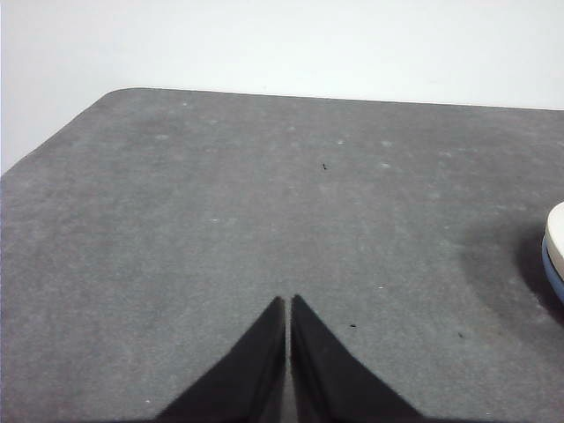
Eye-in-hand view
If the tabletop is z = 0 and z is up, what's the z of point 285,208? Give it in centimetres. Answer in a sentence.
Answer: Relative to the tabletop, the height of point 285,208 is 0.0 centimetres.
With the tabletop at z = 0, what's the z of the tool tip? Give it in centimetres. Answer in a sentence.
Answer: To bring its tips level with the tabletop, the hand must descend 11.9 centimetres.
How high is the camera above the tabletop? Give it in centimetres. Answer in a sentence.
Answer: The lens's height over the tabletop is 21.1 centimetres.
